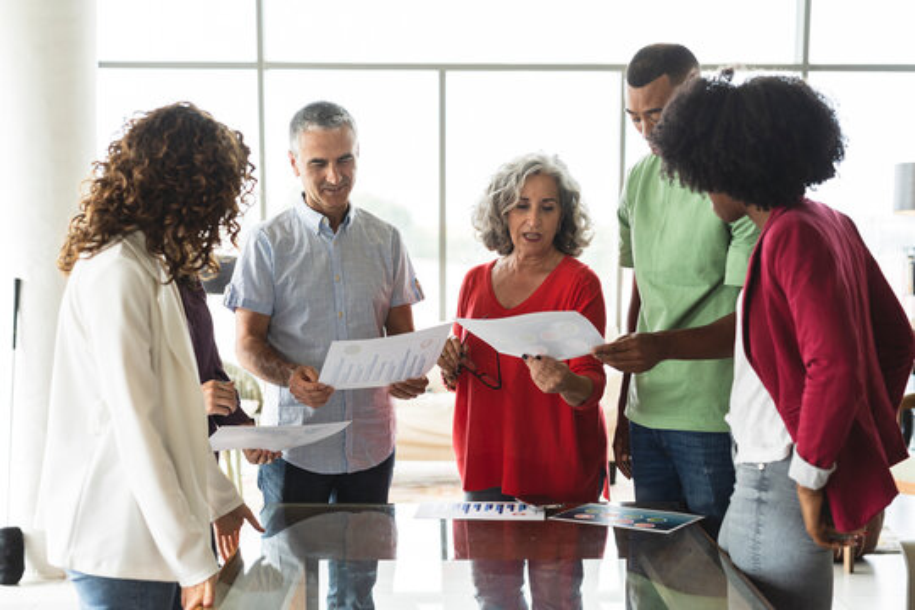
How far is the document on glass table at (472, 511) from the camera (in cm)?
178.7
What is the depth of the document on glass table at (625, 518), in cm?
171.1
